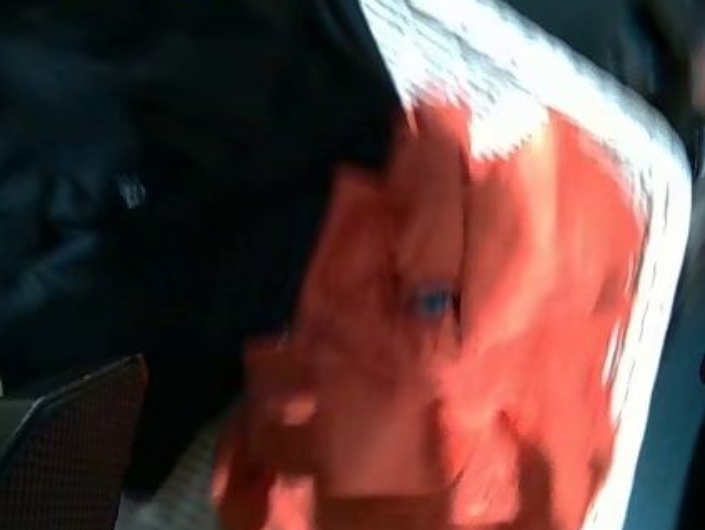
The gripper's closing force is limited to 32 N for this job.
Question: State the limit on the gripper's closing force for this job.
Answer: The gripper's closing force is limited to 32 N.

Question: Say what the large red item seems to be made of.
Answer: Soft, wrinkled fabric.

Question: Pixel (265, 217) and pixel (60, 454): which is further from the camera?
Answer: Pixel (265, 217).

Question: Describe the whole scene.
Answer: A blurry close-up shows a crumpled coral red cloth item next to a black one with a small pale mark on it. A bright white edge curves around the right side, with darker surroundings beyond it. A dark, textured gripper finger is visible at the lower left.

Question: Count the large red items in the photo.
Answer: There is one large red item.

